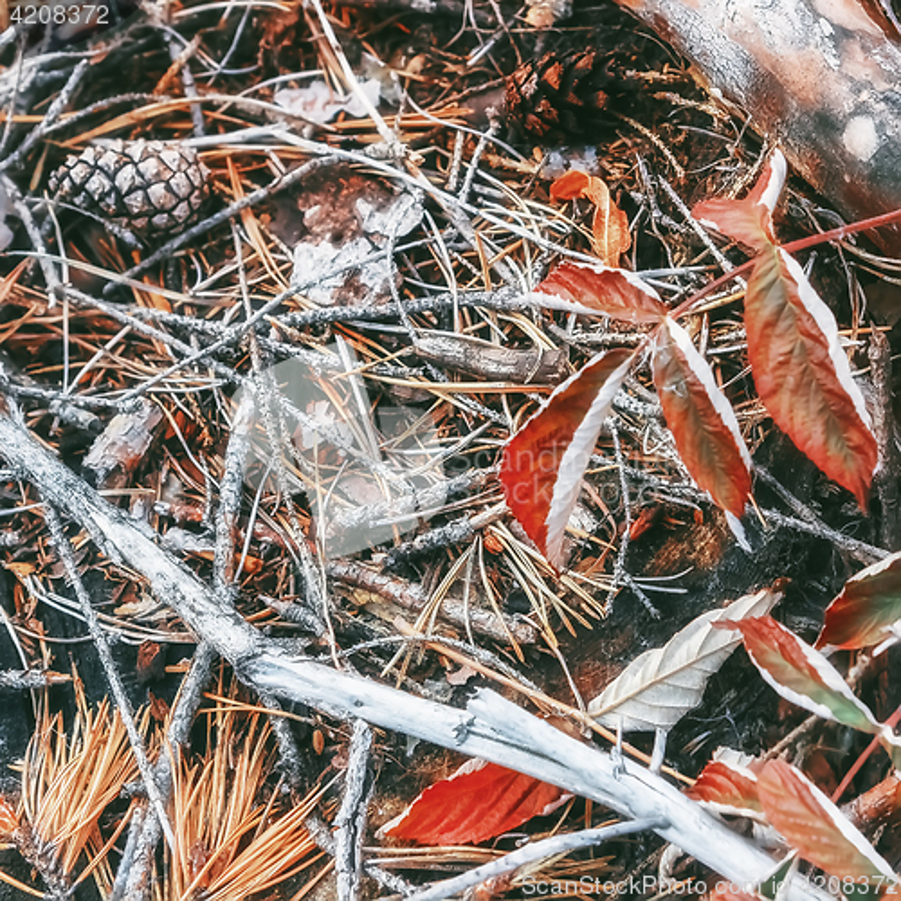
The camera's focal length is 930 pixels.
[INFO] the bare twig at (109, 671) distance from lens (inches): 11.2
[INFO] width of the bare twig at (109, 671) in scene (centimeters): 0.3
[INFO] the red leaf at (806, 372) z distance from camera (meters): 0.222
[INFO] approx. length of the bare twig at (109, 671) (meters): 0.114
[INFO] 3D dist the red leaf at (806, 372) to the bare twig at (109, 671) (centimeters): 21.7
